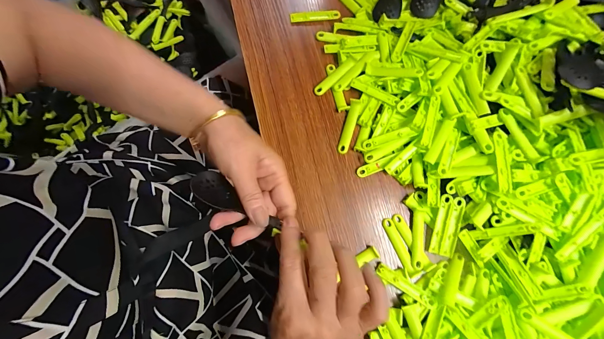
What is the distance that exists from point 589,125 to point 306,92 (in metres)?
0.341

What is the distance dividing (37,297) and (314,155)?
0.940 feet

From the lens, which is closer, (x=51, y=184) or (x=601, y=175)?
(x=51, y=184)

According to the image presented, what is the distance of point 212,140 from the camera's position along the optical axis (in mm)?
259

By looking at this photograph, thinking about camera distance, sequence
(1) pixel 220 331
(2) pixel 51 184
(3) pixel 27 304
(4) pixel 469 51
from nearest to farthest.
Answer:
1. (3) pixel 27 304
2. (2) pixel 51 184
3. (4) pixel 469 51
4. (1) pixel 220 331

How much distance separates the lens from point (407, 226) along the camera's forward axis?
34.0 cm

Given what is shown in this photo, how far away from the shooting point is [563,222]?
294mm

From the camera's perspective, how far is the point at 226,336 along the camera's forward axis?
1.382 feet

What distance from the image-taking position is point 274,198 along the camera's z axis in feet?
0.919

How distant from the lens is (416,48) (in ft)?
1.241

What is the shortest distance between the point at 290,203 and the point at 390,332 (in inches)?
7.64

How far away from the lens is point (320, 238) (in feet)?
0.741

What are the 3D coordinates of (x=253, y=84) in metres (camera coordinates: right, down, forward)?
(-0.070, -0.123, 0.380)

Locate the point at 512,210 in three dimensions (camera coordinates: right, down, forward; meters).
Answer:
(0.245, 0.047, 0.306)

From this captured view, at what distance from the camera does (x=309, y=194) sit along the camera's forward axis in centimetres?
34.9

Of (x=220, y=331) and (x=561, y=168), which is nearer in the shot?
(x=561, y=168)

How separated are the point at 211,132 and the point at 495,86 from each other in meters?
0.356

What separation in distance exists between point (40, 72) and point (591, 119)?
0.597 metres

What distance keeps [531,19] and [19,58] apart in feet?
2.001

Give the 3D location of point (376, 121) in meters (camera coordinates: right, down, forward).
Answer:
(0.103, -0.066, 0.363)

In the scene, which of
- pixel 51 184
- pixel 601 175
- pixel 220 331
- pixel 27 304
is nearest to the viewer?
pixel 27 304

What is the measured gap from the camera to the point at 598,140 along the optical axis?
0.298 m

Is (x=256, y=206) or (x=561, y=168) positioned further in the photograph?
(x=561, y=168)
